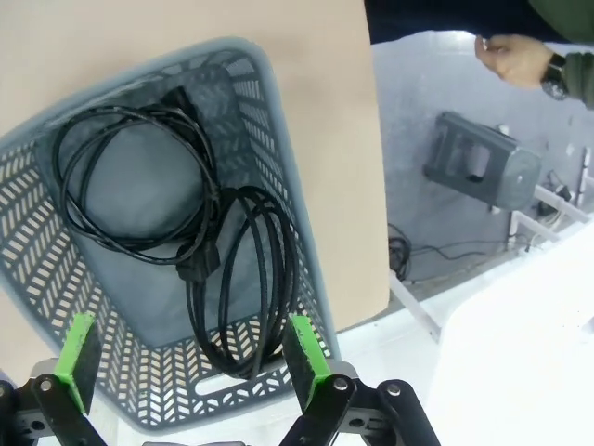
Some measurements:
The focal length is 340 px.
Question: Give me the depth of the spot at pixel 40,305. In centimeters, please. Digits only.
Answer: 20.7

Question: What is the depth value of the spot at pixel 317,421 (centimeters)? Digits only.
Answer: 8.1

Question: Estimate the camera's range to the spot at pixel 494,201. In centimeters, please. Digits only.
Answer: 115.8

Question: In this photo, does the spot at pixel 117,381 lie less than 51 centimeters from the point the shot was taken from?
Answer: yes

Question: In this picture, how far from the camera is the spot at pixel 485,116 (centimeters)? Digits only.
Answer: 131.1

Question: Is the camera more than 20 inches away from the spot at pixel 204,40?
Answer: no

